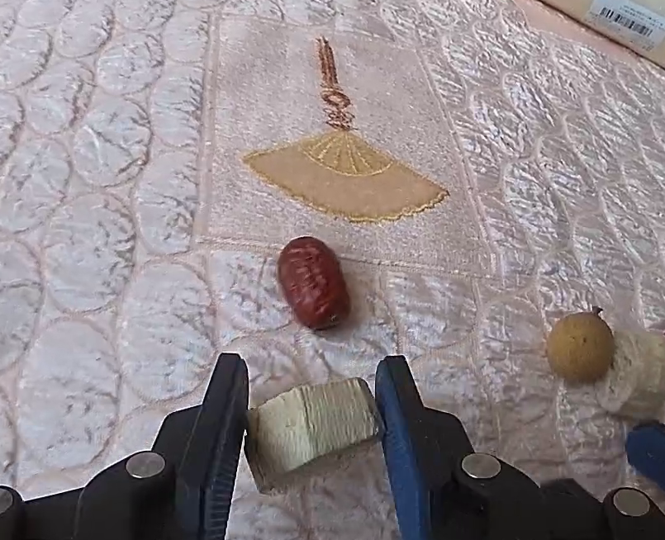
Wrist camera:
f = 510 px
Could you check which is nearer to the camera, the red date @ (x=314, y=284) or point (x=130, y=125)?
the red date @ (x=314, y=284)
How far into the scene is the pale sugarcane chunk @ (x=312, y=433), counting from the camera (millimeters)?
98mm or so.
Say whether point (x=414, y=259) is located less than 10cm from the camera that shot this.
nope
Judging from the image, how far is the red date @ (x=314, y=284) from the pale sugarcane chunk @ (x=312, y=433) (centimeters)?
About 5.6cm apart.
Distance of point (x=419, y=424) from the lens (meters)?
0.094m from the camera.
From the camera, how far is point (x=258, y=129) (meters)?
Estimated at 0.190m.
